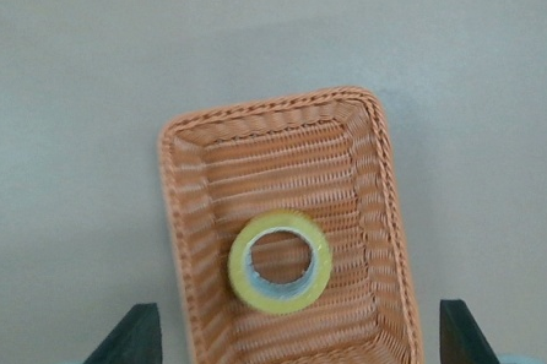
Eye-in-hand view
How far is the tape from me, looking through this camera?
53.3 cm
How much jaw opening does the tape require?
11.7 cm
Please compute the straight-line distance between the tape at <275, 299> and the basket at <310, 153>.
17.1 cm
